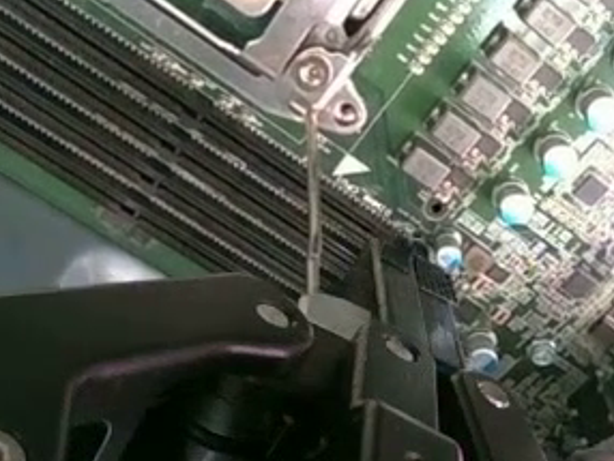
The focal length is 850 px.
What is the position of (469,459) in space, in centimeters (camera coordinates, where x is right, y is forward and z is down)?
(2.1, 10.9, 3.0)

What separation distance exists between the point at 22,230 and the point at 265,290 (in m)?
0.111

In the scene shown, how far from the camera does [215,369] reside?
4.06 inches

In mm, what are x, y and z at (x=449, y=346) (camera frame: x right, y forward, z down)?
(23, 137, 19)

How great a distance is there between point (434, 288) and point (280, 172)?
0.067 m

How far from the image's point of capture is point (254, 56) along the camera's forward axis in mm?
192

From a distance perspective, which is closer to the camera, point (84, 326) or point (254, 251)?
point (84, 326)

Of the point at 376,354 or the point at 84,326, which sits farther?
the point at 376,354

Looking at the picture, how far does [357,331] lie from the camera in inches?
4.97

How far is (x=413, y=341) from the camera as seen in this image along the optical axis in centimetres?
12.7

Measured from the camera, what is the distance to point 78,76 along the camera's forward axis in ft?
0.660

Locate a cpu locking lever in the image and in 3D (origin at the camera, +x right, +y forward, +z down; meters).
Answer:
[314,204], at (0.002, 0.208, -0.006)

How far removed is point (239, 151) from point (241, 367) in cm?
10.9

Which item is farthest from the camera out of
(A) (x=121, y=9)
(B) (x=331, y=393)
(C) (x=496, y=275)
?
(C) (x=496, y=275)

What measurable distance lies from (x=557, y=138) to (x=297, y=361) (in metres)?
0.111

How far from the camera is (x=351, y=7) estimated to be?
0.186m

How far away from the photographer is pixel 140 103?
20.4 centimetres

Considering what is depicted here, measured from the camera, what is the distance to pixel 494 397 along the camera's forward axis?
0.126 meters
